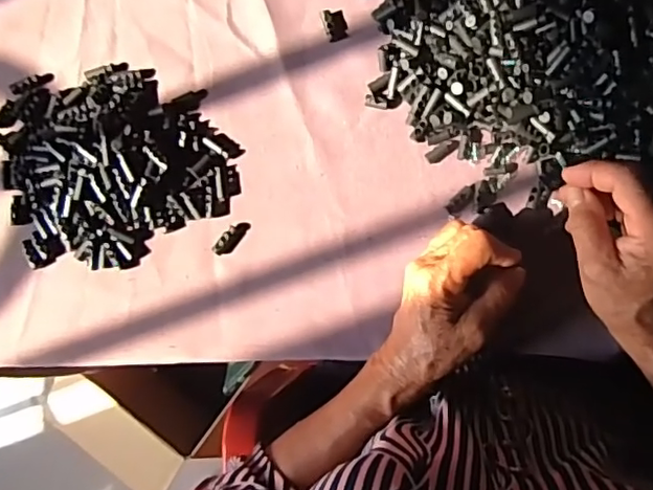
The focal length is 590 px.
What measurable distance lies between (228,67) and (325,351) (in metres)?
0.239

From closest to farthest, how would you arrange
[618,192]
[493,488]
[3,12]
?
[493,488] → [618,192] → [3,12]

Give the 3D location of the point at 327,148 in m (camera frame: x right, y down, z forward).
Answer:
(0.001, -0.076, 0.464)

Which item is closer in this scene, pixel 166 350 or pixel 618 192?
pixel 618 192

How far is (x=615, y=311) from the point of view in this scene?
351 mm

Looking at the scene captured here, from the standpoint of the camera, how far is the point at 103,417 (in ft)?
2.872

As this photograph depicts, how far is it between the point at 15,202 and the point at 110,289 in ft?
0.346

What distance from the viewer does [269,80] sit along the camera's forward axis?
47.5 centimetres

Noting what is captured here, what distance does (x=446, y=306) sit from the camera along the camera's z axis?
373 mm

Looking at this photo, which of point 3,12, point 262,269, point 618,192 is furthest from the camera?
point 3,12

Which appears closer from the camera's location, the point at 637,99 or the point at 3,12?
the point at 637,99

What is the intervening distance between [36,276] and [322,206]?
0.789ft

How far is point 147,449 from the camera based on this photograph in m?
0.849

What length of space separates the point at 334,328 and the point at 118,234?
0.605 ft

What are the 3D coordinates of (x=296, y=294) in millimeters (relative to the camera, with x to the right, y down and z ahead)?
(-21, 38, 463)

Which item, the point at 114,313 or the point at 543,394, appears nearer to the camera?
the point at 543,394

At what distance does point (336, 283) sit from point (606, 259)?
0.196m

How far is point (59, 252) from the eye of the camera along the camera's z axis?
50.3 cm

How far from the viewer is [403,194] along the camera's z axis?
1.478 feet

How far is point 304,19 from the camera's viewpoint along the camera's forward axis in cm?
47.3

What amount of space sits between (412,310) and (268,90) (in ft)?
0.702

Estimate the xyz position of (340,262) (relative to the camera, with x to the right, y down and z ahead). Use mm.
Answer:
(12, 13, 456)

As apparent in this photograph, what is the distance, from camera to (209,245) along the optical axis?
18.90 inches
